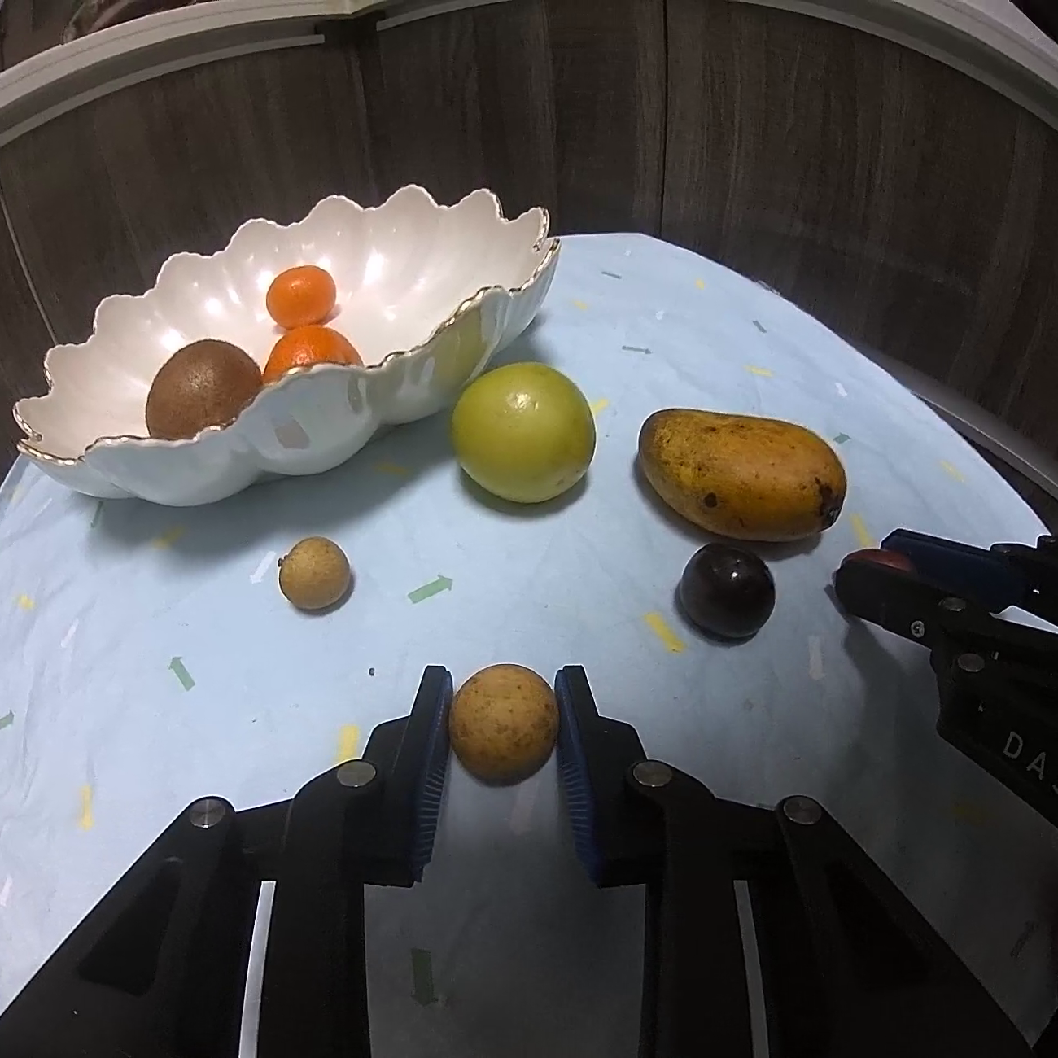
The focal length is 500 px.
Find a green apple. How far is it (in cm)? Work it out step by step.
Position in the image: (522, 430)
Edge pixels: (455, 458), (591, 409)
Apparent span = sqrt((591 - 455)**2 + (458 - 409)**2) = 145 px
Real span ~ 4.7 cm
Distance from the camera = focal length * real span / apparent span = 500 * 4.7 / 145 = 16.2 cm
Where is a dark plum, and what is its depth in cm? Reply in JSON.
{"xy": [727, 589], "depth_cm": 12.5}
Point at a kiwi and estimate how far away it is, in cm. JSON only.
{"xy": [204, 389], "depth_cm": 14.6}
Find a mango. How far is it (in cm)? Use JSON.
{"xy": [741, 474], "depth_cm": 13.8}
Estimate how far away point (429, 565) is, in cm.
16.1
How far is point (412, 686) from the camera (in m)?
0.134
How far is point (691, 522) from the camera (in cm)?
16.6
